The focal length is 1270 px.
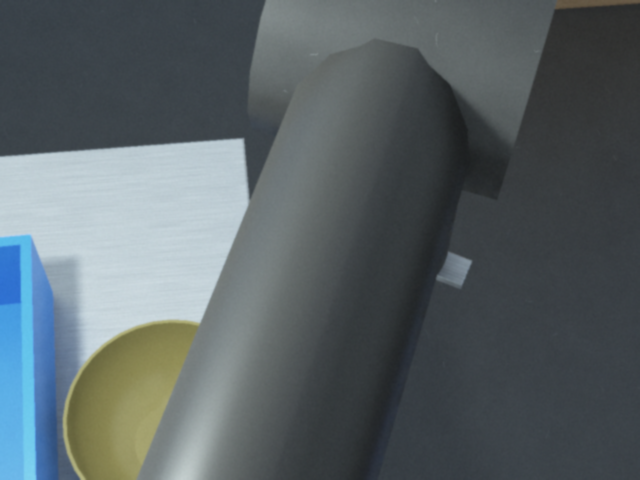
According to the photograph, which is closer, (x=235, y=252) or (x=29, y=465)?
(x=235, y=252)

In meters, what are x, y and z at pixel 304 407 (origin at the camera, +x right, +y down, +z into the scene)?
(-0.005, 0.052, 0.395)

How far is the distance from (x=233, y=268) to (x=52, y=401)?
2.412ft

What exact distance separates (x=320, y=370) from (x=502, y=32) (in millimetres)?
155

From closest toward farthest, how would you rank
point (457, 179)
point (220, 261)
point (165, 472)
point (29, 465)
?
point (165, 472) < point (457, 179) < point (29, 465) < point (220, 261)

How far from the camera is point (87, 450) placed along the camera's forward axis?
3.601 ft

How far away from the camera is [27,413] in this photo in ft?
3.353

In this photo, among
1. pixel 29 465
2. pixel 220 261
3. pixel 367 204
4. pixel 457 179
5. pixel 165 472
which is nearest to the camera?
pixel 165 472

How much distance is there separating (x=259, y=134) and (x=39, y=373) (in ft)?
4.252

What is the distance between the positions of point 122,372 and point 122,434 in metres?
0.055

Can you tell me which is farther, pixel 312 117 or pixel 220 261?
pixel 220 261

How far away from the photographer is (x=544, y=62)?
2412mm

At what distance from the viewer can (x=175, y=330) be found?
1.126 m

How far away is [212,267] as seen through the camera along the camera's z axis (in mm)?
1221

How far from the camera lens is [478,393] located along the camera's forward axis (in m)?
2.102

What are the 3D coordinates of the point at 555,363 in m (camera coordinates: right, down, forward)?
(0.396, 0.208, 2.131)

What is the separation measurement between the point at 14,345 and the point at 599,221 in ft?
4.402

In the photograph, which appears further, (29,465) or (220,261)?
(220,261)

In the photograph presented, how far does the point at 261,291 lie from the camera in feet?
1.377

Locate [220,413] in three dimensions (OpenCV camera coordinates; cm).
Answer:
(-3.1, 5.4, 39.3)

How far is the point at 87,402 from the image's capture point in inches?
43.76

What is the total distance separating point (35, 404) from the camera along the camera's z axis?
40.62 inches

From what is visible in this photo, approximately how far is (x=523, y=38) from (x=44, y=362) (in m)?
0.728
